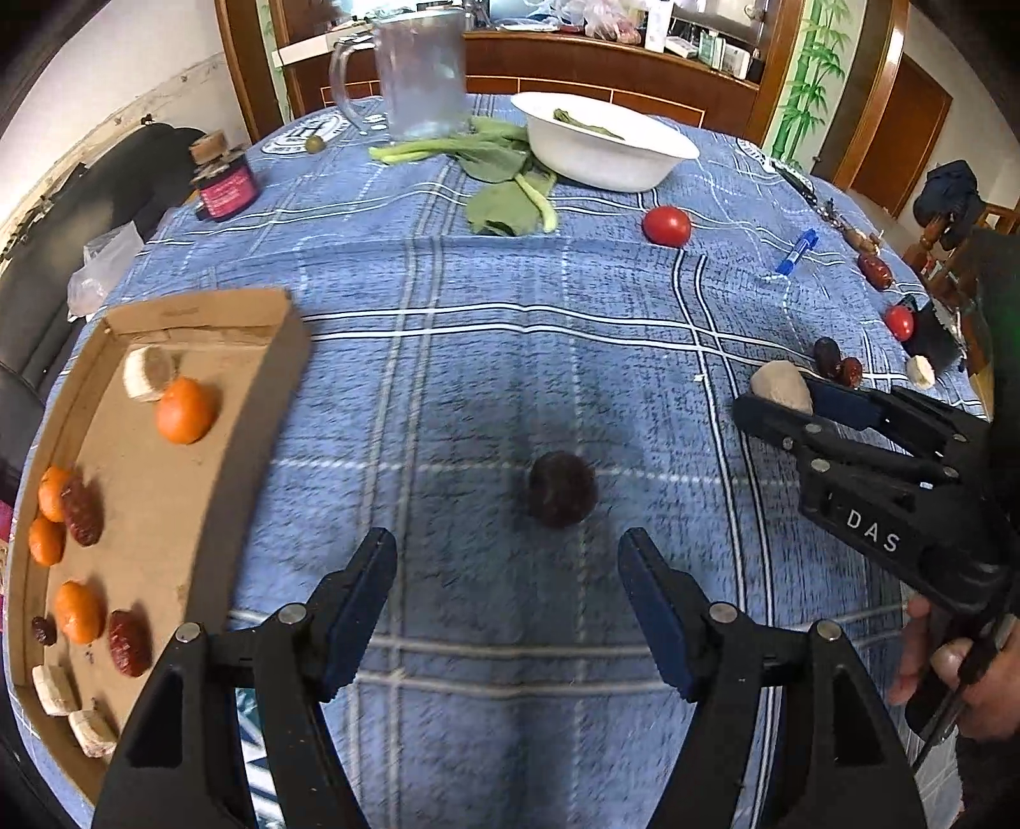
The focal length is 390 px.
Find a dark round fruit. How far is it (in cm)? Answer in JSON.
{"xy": [561, 482], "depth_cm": 13.4}
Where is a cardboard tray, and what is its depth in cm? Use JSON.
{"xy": [175, 505], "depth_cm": 13.8}
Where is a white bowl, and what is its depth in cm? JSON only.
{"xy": [632, 165], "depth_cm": 22.0}
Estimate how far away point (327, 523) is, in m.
0.142
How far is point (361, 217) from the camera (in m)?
0.237
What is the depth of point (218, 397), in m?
0.165
